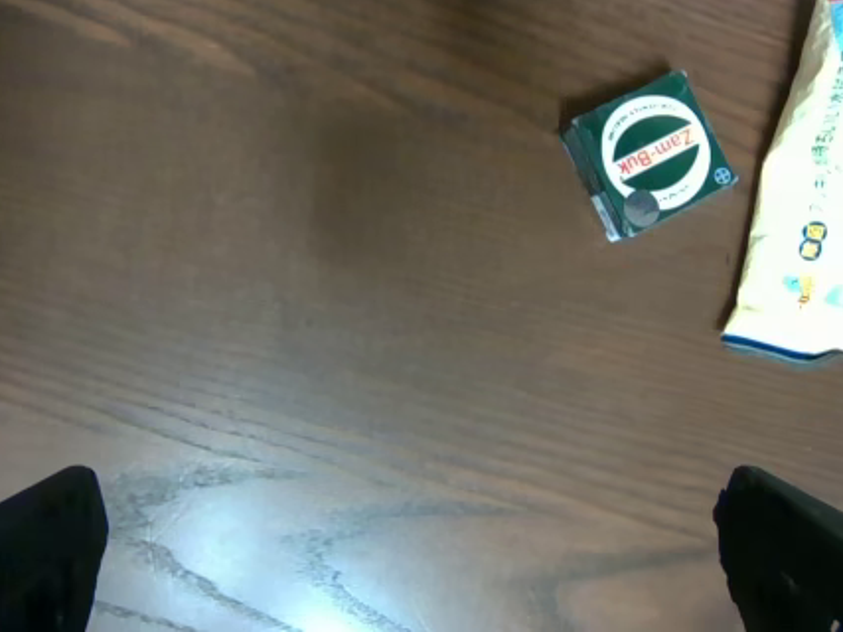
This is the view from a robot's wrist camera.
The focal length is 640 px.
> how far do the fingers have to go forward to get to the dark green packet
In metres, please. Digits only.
0.228
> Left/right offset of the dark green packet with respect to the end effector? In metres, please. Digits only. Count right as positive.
0.112
